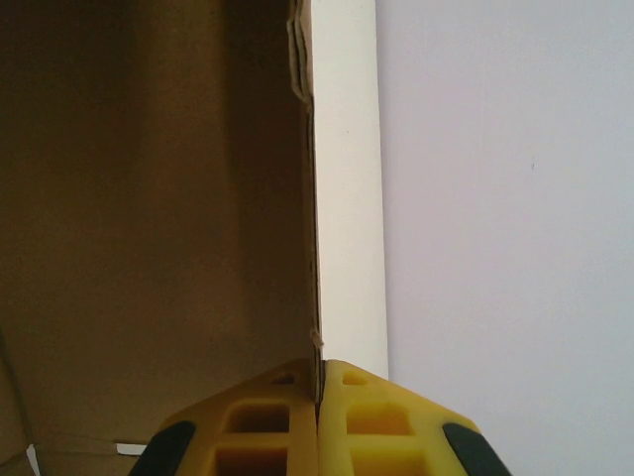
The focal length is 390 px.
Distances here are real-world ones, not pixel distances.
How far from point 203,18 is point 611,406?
620mm

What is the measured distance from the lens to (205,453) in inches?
2.22

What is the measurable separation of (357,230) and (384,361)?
0.257 meters

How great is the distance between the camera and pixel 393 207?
0.518 metres

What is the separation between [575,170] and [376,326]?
0.303 metres

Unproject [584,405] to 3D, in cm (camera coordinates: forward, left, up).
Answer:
(50.2, -34.8, -22.0)

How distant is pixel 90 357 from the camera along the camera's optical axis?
0.137 metres

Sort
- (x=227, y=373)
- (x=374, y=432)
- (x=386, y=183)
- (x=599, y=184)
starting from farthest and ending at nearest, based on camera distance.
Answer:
(x=386, y=183), (x=599, y=184), (x=227, y=373), (x=374, y=432)

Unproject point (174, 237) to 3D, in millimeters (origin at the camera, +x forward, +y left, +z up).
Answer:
(125, 47, 0)

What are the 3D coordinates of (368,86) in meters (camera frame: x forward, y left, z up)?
(0.436, -0.055, 0.170)

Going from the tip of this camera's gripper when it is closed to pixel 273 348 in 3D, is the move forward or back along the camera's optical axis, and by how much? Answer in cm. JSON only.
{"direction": "forward", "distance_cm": 3.7}

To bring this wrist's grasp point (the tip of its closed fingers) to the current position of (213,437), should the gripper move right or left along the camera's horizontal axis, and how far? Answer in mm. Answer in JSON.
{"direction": "left", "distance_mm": 18}

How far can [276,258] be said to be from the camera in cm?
12.3

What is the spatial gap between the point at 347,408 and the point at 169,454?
1.19 inches

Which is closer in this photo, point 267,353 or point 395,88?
point 267,353

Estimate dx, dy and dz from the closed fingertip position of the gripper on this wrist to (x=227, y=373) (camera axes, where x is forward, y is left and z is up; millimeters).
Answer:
(41, 33, -12)

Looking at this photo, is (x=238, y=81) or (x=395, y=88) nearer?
(x=238, y=81)

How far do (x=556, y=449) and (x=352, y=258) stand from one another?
425 mm

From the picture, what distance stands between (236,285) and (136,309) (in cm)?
3.7

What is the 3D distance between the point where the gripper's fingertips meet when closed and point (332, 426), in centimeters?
3.1

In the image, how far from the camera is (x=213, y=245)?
0.408 feet

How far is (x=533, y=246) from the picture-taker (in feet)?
1.499

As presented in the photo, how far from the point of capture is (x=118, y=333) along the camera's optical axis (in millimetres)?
134

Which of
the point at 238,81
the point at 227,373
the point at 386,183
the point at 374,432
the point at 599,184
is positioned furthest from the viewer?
the point at 386,183

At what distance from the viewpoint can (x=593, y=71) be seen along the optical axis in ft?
1.226

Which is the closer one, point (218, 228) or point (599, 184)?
point (218, 228)

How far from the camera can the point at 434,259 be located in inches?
20.40
